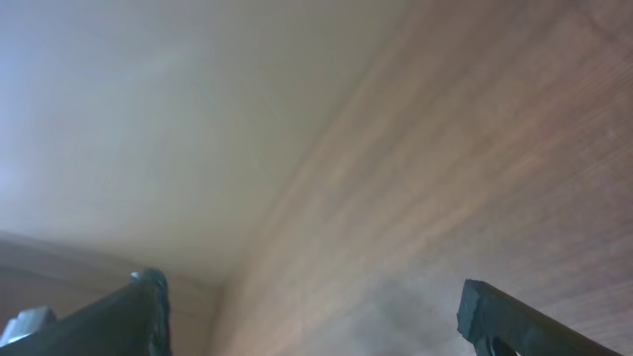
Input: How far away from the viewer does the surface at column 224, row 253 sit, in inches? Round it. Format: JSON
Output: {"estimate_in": 39}
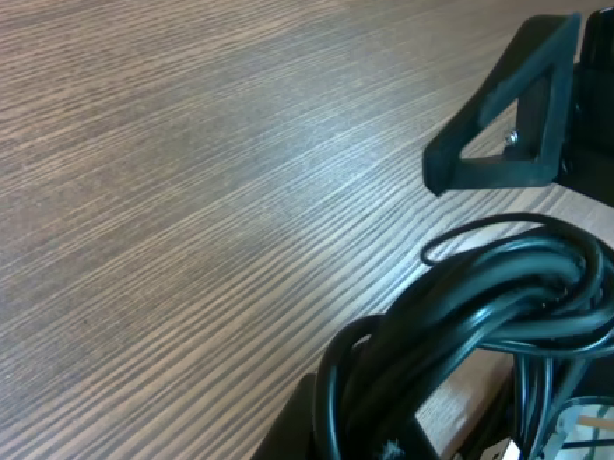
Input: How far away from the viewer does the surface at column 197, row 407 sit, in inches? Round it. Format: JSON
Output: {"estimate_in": 11}
